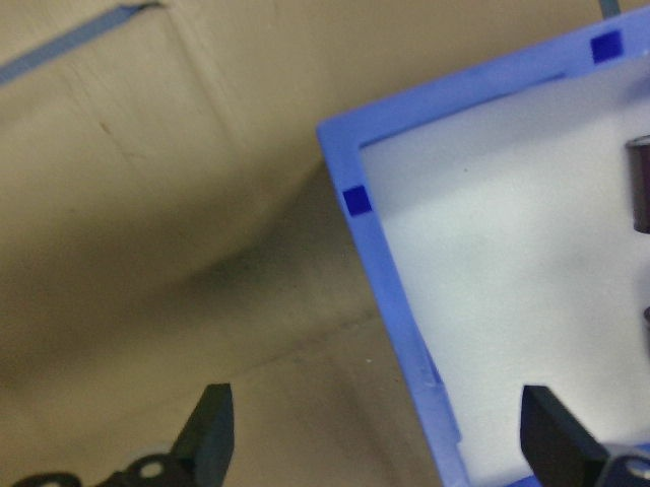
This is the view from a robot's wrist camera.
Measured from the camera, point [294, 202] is 0.31 metres away.
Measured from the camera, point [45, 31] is 0.28 metres away.
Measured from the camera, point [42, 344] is 0.33 metres away.
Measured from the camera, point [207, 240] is 0.31 metres away.
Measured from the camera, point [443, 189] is 0.30 metres away.
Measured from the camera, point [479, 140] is 0.29 metres away.
